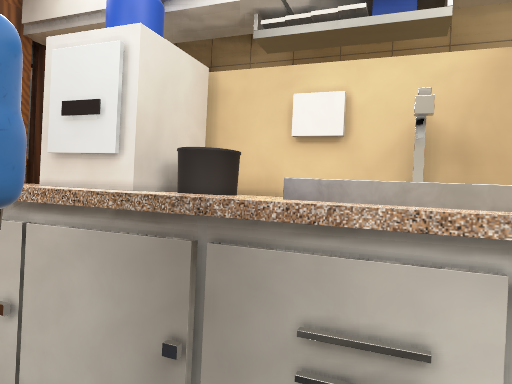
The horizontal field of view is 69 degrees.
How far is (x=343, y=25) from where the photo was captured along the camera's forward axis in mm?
1622

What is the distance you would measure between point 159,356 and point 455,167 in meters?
1.326

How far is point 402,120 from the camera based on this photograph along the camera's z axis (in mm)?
1610

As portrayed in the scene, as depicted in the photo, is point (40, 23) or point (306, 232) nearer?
point (306, 232)

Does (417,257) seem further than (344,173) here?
No

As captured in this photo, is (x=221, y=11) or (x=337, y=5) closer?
(x=337, y=5)

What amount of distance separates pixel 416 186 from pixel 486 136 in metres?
0.690

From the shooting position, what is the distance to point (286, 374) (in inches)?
37.53

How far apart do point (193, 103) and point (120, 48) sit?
1.450ft

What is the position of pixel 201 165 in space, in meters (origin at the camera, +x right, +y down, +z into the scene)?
(-0.208, -0.101, 1.416)

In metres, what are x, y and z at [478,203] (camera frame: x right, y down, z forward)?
(0.588, 0.030, 0.982)

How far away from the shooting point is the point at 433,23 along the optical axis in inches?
60.47

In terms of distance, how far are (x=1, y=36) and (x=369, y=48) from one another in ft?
6.022

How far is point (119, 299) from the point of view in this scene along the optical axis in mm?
1158

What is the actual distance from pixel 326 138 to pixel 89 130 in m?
1.020

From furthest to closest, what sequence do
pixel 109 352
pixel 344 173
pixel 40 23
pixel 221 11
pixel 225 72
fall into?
pixel 40 23 > pixel 225 72 > pixel 221 11 > pixel 344 173 > pixel 109 352

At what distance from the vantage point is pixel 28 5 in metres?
2.169

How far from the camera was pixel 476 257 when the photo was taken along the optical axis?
829 millimetres

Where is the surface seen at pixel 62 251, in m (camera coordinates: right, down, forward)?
(-0.651, 0.200, 1.251)

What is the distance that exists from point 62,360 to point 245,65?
177.9cm

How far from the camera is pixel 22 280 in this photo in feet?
4.383

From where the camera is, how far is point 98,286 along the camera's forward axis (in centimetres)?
119.0

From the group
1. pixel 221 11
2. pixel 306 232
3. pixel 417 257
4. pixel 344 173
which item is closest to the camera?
pixel 417 257
